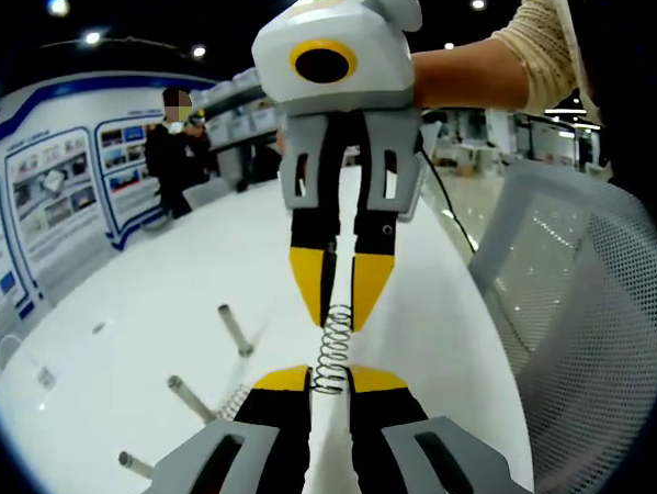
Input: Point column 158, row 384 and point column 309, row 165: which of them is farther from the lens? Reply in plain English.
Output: point column 158, row 384
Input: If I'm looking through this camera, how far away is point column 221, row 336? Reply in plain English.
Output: The depth is 231 mm.
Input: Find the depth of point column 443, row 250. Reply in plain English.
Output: Its depth is about 329 mm.
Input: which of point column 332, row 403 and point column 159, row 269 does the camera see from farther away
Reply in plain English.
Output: Point column 159, row 269 sits farther back.
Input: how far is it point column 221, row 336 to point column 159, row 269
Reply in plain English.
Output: 367 mm or so.
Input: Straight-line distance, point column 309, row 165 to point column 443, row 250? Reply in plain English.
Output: Best guess: 281 mm.
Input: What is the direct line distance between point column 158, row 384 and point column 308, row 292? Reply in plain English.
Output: Straight line: 207 mm.
